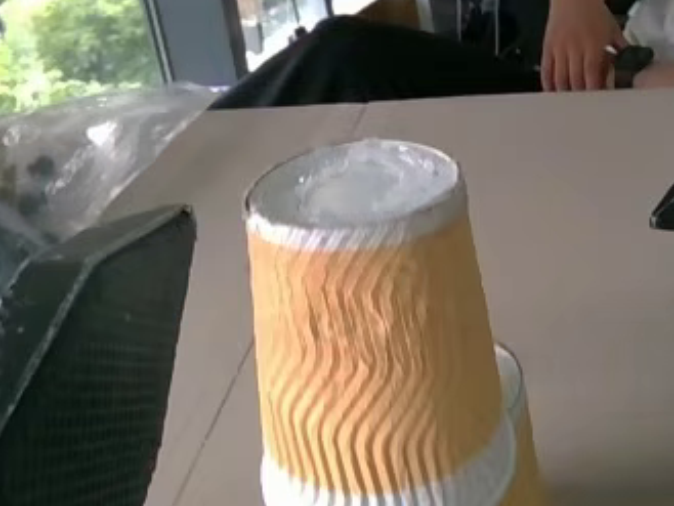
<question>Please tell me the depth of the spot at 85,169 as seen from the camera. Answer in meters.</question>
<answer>About 0.616 meters.</answer>
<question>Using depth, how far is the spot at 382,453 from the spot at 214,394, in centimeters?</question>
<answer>Looks like 21.9 centimeters.</answer>
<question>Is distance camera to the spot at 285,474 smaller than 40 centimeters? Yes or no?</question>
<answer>Yes.</answer>
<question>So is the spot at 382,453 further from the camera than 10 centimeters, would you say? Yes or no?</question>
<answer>Yes.</answer>
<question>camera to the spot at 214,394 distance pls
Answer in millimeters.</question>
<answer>Maybe 401 millimeters.</answer>
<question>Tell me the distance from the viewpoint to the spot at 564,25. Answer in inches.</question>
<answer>Roughly 37.3 inches from the viewpoint.</answer>
